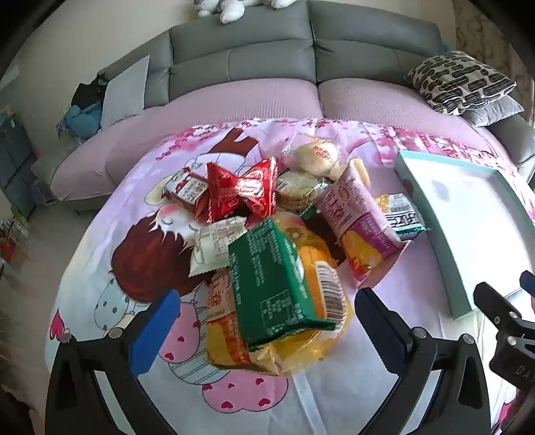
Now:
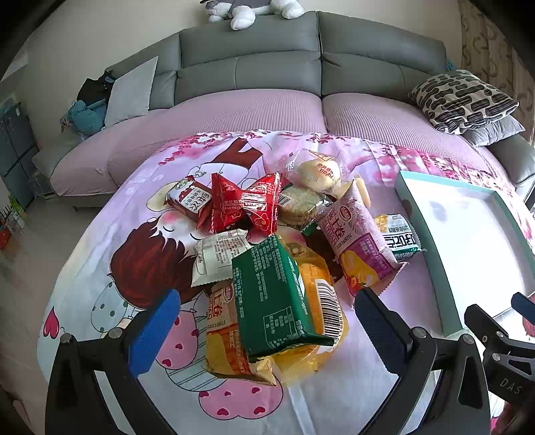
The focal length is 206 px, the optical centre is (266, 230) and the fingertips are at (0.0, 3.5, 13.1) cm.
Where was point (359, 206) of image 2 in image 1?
[357, 186]
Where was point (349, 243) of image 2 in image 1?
[350, 223]
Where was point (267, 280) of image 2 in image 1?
[263, 263]
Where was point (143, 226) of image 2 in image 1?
[142, 221]
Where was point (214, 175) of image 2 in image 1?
[209, 164]
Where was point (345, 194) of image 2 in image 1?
[343, 174]
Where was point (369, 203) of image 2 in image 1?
[369, 184]
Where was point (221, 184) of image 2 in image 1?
[217, 172]
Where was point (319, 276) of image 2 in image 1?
[319, 258]
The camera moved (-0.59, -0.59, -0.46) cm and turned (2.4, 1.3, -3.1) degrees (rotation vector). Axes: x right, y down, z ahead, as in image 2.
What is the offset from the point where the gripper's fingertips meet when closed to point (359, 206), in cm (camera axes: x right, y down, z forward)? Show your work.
In image 1: (357, 186)
Lens distortion: small
Corrected for the turn = (357, 186) rotated by (-2.4, -1.3, 3.1) degrees = (353, 200)
Disparity in x = 353 - 359 = -6 px, too small to triangulate
Depth ≈ 16.9 cm
Right of the camera ≈ 8.2 cm
Down from the camera ≈ -2.1 cm
Offset = (right, down, depth) - fingertips = (8.2, -2.1, 16.9) - (0.0, 3.5, 13.1) = (8.2, -5.6, 3.8) cm
Between the fingers? no
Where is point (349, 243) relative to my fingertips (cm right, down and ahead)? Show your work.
In image 1: (350, 223)
Lens distortion: small
Corrected for the turn = (350, 223) rotated by (-2.4, -1.3, 3.1) degrees = (345, 236)
Disparity in y = 236 - 243 = -7 px, too small to triangulate
Depth ≈ 16.3 cm
Right of the camera ≈ 7.0 cm
Down from the camera ≈ 1.1 cm
Offset = (right, down, depth) - fingertips = (7.0, 1.1, 16.3) - (0.0, 3.5, 13.1) = (7.0, -2.4, 3.2) cm
Between the fingers? no
